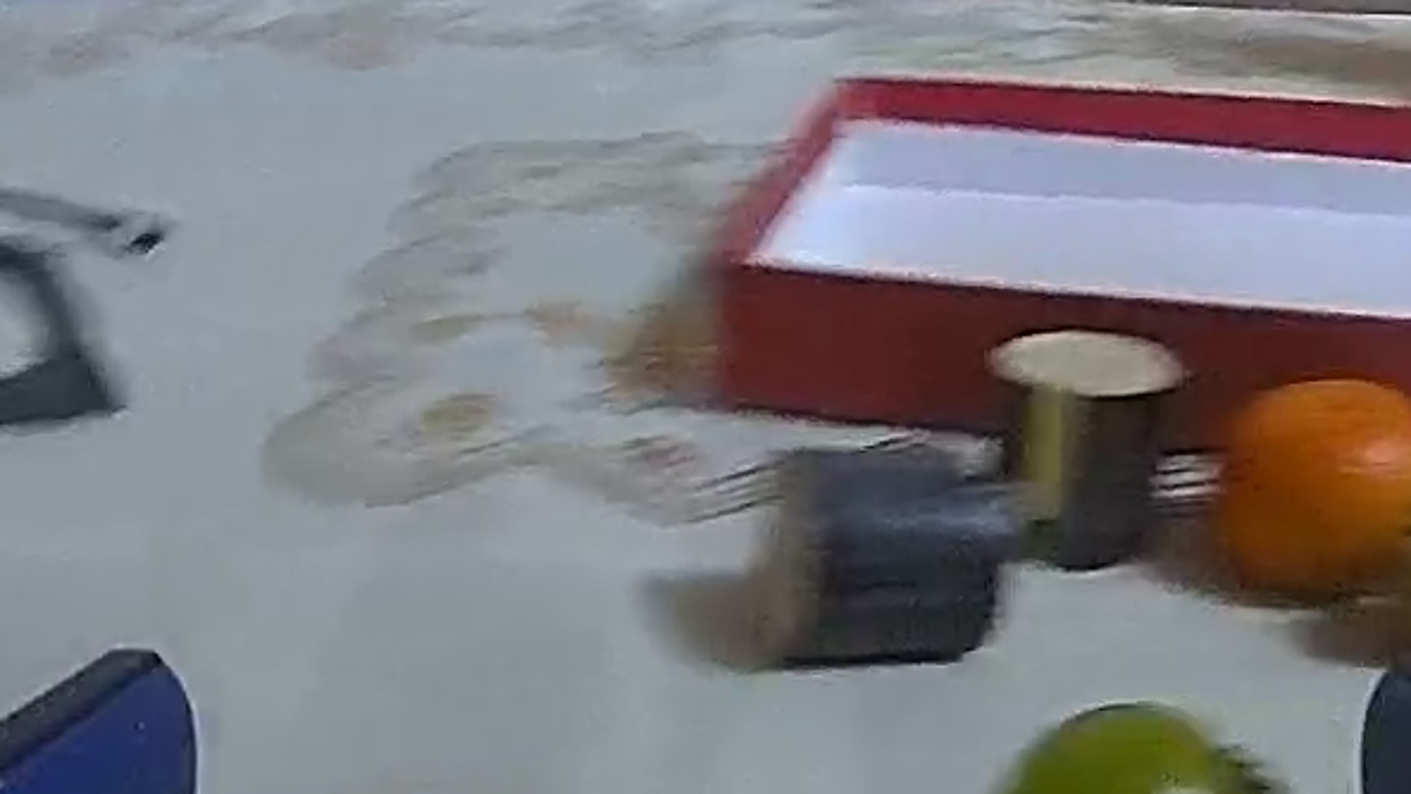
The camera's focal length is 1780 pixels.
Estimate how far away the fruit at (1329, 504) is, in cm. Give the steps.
Real size ≈ 4.0 cm
Edge pixels: (1314, 597), (1350, 381)
Size in pixels = sqrt((1350 - 1314)^2 + (597 - 381)^2) = 219 px
Distance = focal length * real size / size in pixels = 1780 * 4.0 / 219 = 32.5 cm
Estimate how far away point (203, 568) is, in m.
0.305
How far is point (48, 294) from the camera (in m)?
0.427
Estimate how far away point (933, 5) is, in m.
0.840
